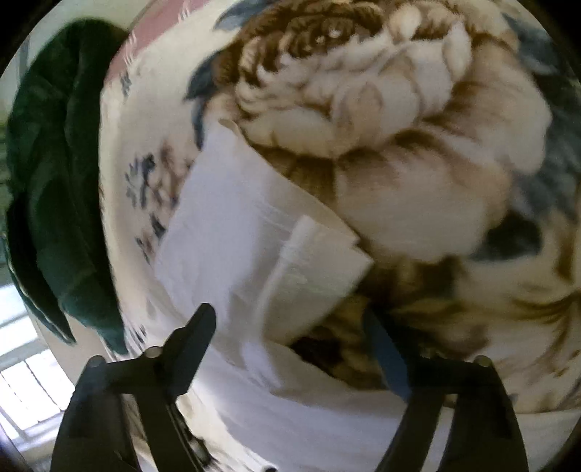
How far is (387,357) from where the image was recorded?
74mm

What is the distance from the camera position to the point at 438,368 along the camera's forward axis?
55 mm
